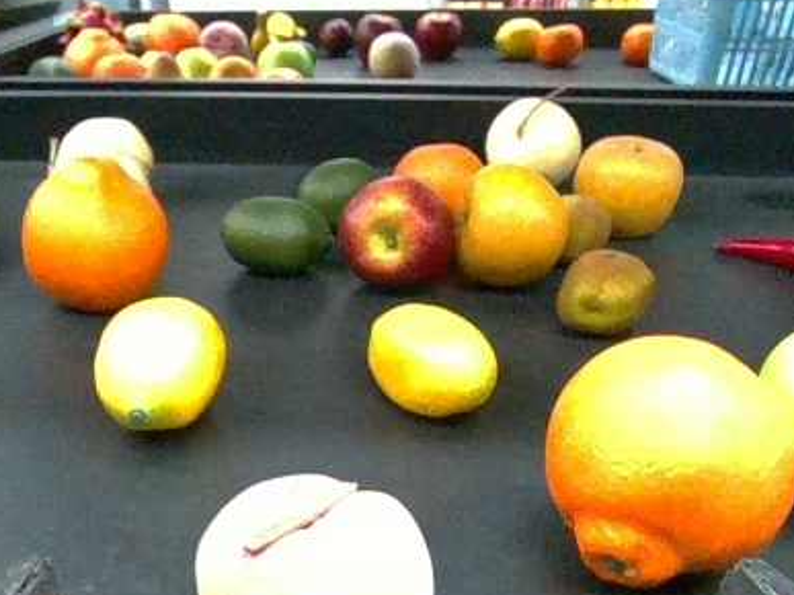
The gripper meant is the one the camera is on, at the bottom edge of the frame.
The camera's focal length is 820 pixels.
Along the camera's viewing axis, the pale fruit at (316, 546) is two hundred ninety-six millimetres out.
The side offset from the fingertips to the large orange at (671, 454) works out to one hundred fifteen millimetres right.
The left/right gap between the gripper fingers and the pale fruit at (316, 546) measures eight millimetres left.
